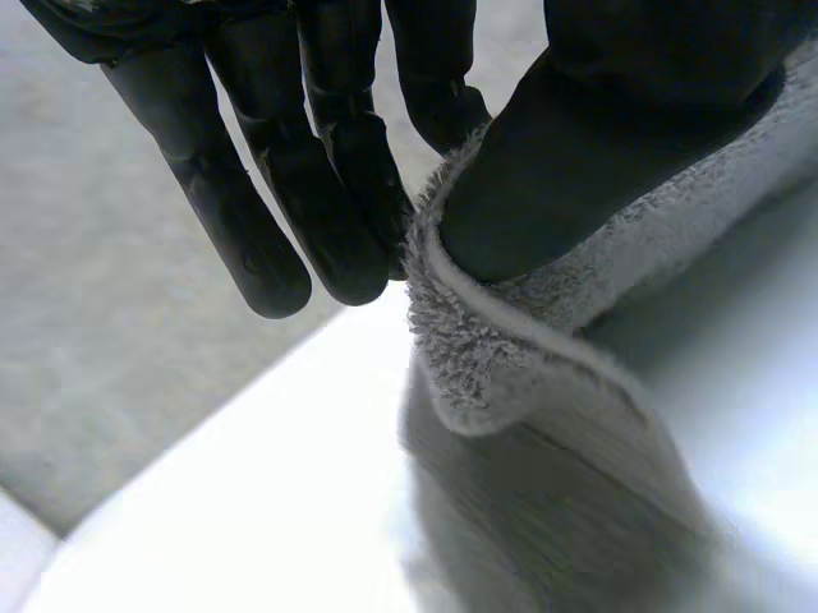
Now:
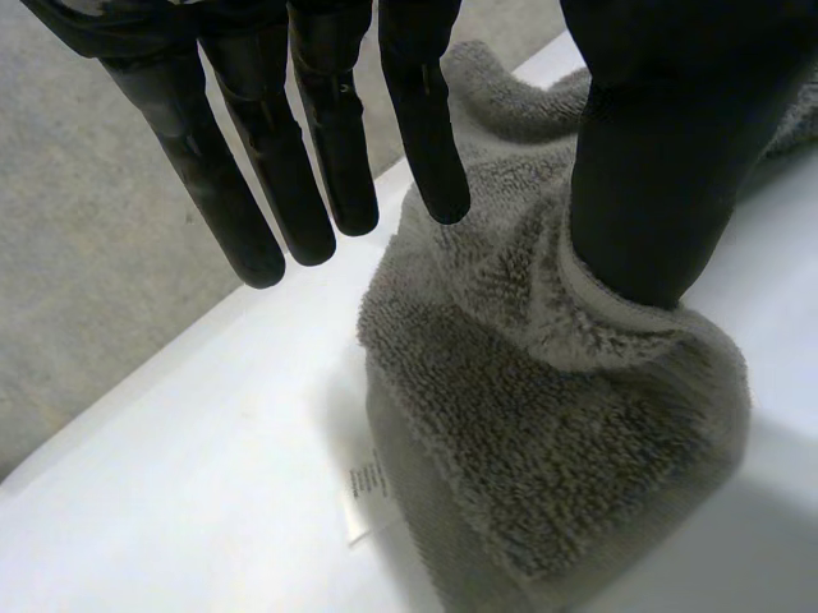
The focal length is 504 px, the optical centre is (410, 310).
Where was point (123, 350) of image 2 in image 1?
[180, 415]
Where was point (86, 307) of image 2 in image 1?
[149, 374]
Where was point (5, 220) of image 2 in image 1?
[87, 297]
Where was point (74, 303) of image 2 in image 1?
[140, 371]
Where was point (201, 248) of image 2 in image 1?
[254, 320]
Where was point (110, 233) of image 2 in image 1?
[175, 307]
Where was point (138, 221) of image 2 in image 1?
[200, 296]
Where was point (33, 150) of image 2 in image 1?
[115, 236]
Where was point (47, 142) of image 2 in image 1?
[127, 229]
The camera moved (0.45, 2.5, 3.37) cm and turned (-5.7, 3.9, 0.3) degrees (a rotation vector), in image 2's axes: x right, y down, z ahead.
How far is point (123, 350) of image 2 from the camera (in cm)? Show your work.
In image 1: (180, 415)
Lens distortion: small
Corrected for the turn = (180, 415) rotated by (5.7, -3.9, -0.3) degrees = (142, 368)
Parallax in x = 142 - 123 = 19 px
Pixels from centre = 142 - 410 = -268 px
Depth = (focal length * move right - pixels from centre * move ahead) / parallax = (504 * 0.45 - (-268) * 3.37) / 19 = (226.8 - (-903.16)) / 19 = 1129.96 / 19 = 59.5 cm
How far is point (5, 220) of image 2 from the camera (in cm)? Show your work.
In image 1: (87, 297)
Lens distortion: small
Corrected for the turn = (87, 297) rotated by (5.7, -3.9, -0.3) degrees = (33, 247)
Parallax in x = 33 - 5 = 28 px
Pixels from centre = 33 - 410 = -377 px
Depth = (focal length * move right - pixels from centre * move ahead) / parallax = (504 * 0.45 - (-377) * 3.37) / 28 = (226.8 - (-1270.49)) / 28 = 1497.29 / 28 = 53.5 cm
